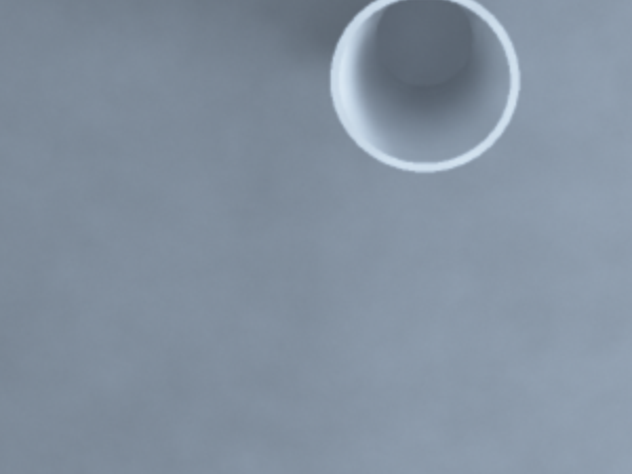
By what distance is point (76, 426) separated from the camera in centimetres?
52.3

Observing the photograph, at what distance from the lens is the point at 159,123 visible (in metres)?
0.461

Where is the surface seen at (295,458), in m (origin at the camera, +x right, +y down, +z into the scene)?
(-0.009, 0.107, 0.520)

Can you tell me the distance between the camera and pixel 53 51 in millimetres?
453

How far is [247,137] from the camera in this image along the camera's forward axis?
460mm

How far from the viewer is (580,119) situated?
1.450 feet

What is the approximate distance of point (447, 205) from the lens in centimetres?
46.3

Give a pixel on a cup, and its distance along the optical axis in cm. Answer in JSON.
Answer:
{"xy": [424, 79], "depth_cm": 43.8}

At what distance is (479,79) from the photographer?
0.408m

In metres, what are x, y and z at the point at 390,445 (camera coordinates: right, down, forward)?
(0.037, 0.101, 0.513)

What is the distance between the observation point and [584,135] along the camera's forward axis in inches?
17.51
